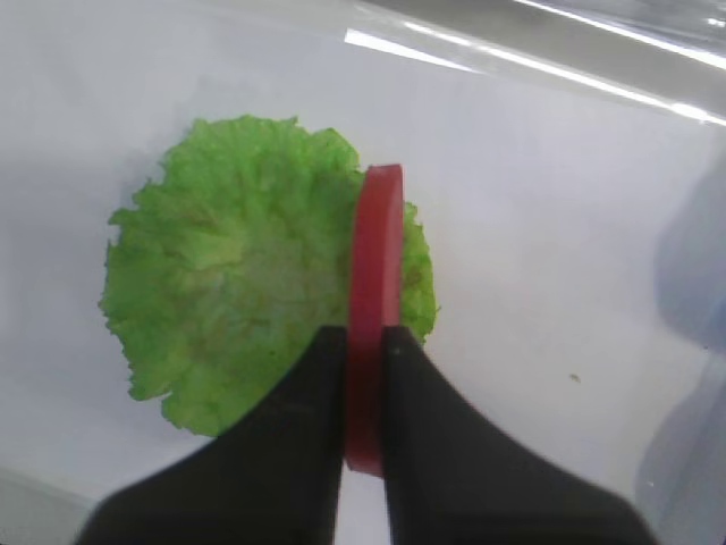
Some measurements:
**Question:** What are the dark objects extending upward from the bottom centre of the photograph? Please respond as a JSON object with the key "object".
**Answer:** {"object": "gripper fingers"}

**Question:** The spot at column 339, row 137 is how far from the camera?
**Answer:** 0.211 metres

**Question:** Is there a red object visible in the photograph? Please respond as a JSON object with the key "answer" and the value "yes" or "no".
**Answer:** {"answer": "yes"}

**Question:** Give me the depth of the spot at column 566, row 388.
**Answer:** 0.217 metres

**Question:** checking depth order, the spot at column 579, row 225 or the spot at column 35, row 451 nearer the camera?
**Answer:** the spot at column 579, row 225

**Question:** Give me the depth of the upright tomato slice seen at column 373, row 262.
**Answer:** 0.113 metres

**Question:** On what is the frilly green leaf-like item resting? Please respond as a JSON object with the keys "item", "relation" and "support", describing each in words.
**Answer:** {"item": "frilly green leaf-like item", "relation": "on", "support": "white surface"}

